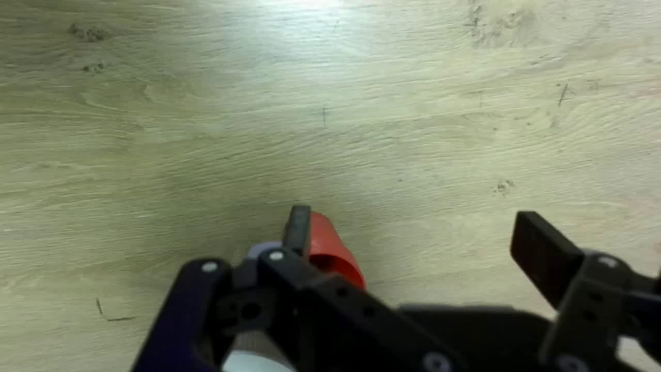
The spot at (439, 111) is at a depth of 0.367 metres.
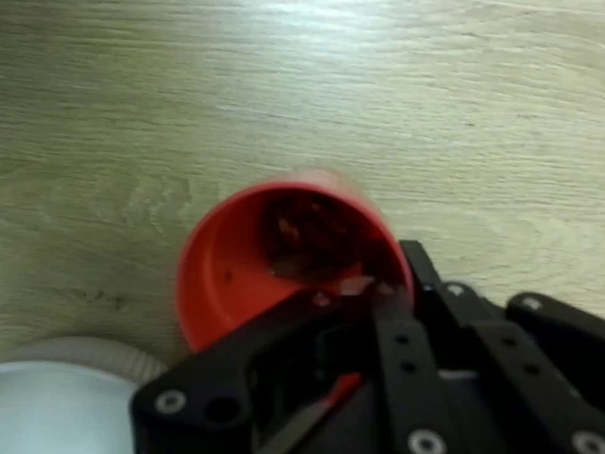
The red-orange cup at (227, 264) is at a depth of 0.178 metres.
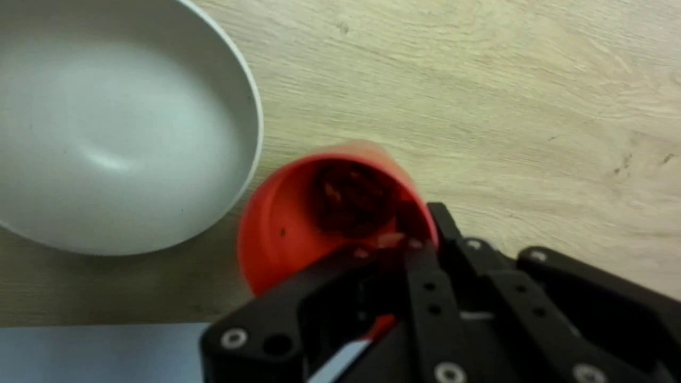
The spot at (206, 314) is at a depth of 0.332 metres.
